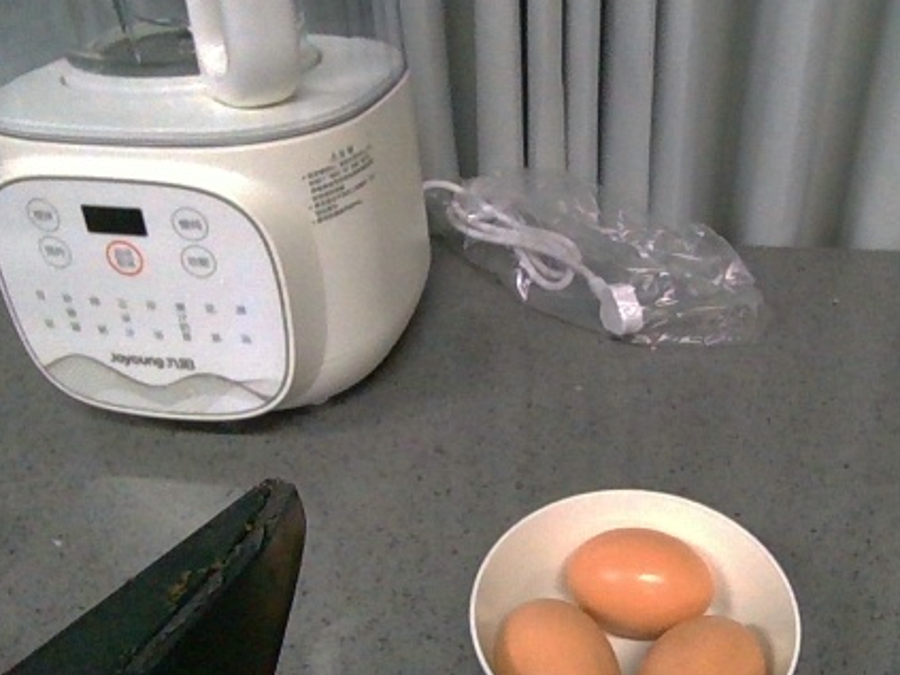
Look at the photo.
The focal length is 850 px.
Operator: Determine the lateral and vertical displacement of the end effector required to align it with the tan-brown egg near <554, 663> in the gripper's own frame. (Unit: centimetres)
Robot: 1.1 cm left, then 17.7 cm down
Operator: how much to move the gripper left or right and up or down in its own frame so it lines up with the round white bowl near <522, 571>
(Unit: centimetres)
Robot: 2.5 cm left, then 18.5 cm down
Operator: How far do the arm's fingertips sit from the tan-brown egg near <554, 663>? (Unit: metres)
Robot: 0.211 m
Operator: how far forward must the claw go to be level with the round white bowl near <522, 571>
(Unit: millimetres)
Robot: 165 mm
